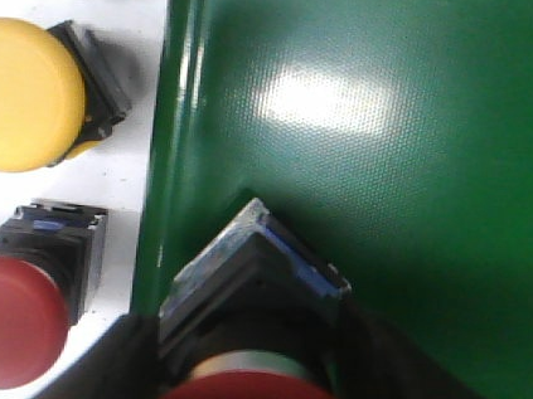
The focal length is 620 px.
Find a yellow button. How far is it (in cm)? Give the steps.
Pixel: (6, 83)
Edges: (6, 19), (6, 170)
Apparent size = 170 − 19 = 151 px
True size ≈ 3.7 cm
Depth = focal length × true size / apparent size = 620 × 3.7 / 151 = 15.2 cm
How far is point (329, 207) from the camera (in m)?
0.168
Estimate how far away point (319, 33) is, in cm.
15.8
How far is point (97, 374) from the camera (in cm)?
9.5
